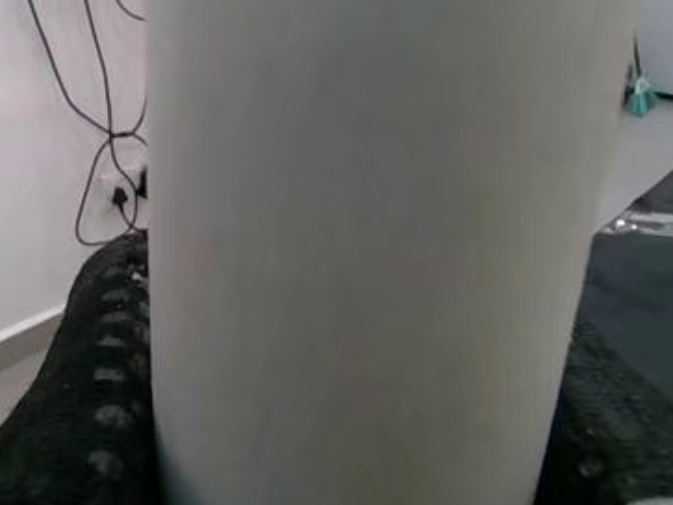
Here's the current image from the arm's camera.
**Which is nearer to the camera, would you say: the spot at pixel column 499, row 13 or the spot at pixel column 612, row 361? Answer in a sentence.**
Of the two, the spot at pixel column 499, row 13 and the spot at pixel column 612, row 361, the one nearest the camera is the spot at pixel column 499, row 13.

**Now find how far the spot at pixel column 152, row 440 is from the spot at pixel column 610, row 416. No need to be exact. Answer in a sentence.**
Going straight from the spot at pixel column 610, row 416 to the spot at pixel column 152, row 440 covers 39 mm.

**Quick one: depth of the leg at column 386, row 210? No need to be exact. Answer in a sentence.**
In this image, the depth of the leg at column 386, row 210 is roughly 55 mm.

**distance the spot at pixel column 50, row 398 and the leg at column 386, row 210
No need to be exact. Answer in a sentence.**
A straight line from the spot at pixel column 50, row 398 to the leg at column 386, row 210 would be 32 mm long.

